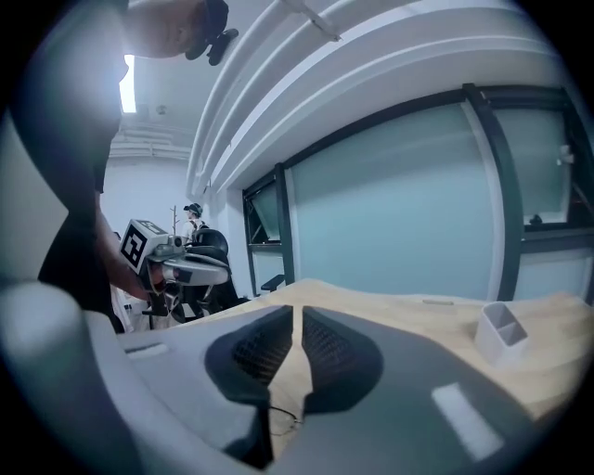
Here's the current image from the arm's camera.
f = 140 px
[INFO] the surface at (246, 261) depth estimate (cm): 211.1
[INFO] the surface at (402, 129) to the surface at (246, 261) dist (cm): 237.0
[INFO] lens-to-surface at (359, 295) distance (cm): 57.1
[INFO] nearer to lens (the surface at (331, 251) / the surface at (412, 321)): surface at (412, 321)
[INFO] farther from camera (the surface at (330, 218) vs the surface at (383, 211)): surface at (330, 218)
